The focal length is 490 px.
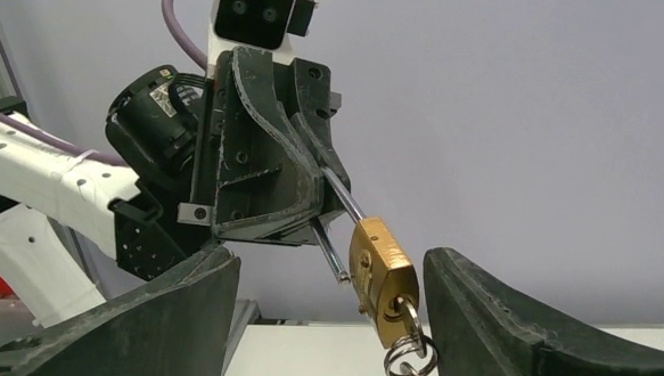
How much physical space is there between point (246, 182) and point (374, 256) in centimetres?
11.2

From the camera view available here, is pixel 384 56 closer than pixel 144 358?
No

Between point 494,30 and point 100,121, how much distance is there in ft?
1.821

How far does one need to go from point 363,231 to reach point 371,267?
0.012m

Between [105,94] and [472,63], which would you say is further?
[105,94]

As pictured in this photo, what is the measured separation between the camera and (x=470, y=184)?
2.205 feet

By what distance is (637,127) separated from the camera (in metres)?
0.606

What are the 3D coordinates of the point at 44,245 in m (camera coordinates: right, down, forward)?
(-0.286, 0.057, 0.489)

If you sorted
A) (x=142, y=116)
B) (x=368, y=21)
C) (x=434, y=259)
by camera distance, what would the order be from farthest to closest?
1. (x=368, y=21)
2. (x=142, y=116)
3. (x=434, y=259)

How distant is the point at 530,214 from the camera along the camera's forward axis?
26.69 inches

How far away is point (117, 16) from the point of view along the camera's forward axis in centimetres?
65.0

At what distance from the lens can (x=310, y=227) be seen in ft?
0.709

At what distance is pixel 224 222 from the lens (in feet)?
0.777

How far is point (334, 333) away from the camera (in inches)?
29.35

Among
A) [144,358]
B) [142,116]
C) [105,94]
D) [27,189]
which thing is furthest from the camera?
[105,94]

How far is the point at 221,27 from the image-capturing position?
0.284m

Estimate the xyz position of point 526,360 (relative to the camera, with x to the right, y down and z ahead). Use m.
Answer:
(0.028, 0.025, 0.071)

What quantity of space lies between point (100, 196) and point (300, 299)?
0.487 metres

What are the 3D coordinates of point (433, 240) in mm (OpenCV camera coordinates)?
(149, 78, 720)

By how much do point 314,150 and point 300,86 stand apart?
7.1cm

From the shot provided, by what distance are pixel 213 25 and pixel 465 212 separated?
49.9cm

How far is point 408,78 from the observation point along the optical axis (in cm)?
62.5
